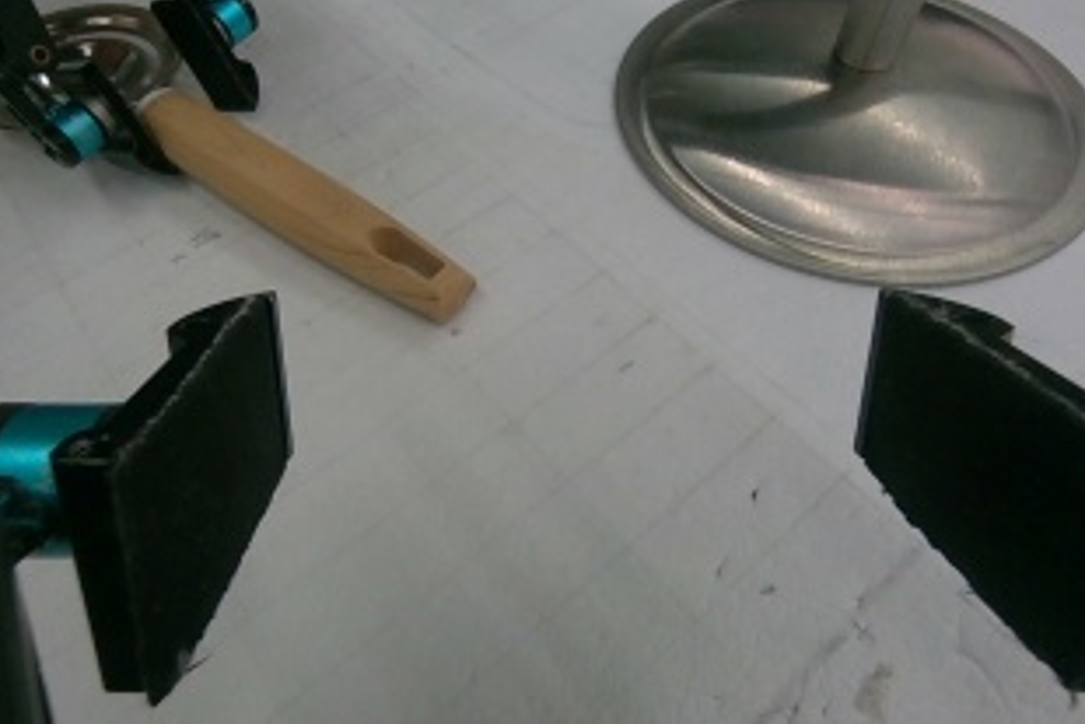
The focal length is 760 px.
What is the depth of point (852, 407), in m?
0.177
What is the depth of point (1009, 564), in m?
0.077
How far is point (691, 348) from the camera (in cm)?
19.0
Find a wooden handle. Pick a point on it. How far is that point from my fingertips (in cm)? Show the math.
Where the fingertips would meet: at (552, 348), depth ≈ 11.2 cm
Wooden handle: at (260, 176), depth ≈ 21.0 cm
Forward = object depth − fingertip depth = 21.0 − 11.2 = 9.8 cm
Right of the fingertips ≈ -7.3 cm
Down from the fingertips ≈ -4.2 cm
Distance = √(forward² + right² + down²) = √(9.8² + (-7.3)² + (-4.2)²) = 12.9 cm
